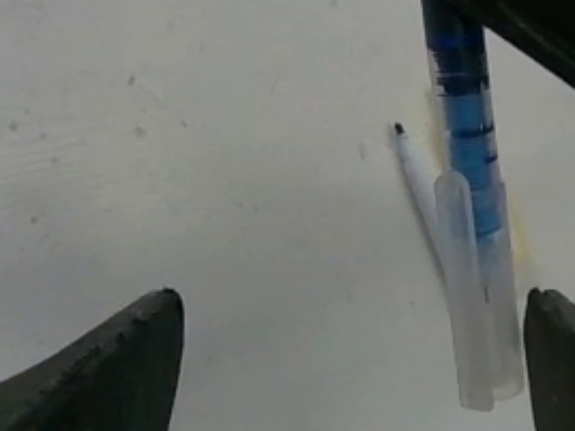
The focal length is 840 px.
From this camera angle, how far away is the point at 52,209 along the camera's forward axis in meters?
0.284

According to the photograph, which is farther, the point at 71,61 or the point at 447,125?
the point at 71,61

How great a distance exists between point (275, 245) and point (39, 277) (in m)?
0.086

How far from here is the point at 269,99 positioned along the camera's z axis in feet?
1.093

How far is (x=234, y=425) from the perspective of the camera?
0.994 ft

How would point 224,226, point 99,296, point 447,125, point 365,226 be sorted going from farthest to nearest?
point 365,226 → point 224,226 → point 99,296 → point 447,125

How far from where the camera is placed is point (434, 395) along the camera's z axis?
0.351 meters

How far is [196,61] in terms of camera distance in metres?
0.319

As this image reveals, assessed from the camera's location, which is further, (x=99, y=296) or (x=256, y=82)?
(x=256, y=82)

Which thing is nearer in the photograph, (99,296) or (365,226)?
(99,296)

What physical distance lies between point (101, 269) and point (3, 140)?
51mm

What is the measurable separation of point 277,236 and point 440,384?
98 mm

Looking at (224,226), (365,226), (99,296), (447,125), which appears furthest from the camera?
(365,226)

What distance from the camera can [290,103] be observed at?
0.338m

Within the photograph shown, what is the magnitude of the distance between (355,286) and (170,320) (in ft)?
0.650

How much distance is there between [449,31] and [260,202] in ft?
0.651

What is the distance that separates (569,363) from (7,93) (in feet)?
0.721

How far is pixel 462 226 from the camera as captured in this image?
14.2 cm

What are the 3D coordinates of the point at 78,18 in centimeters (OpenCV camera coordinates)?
(-7.1, -6.8, 29.8)

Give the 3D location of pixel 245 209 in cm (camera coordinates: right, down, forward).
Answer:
(-1.5, -0.3, 32.0)

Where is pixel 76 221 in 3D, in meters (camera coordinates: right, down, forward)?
(-0.068, 0.002, 0.287)

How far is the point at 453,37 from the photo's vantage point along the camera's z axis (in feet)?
0.428

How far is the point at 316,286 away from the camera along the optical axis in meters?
0.330
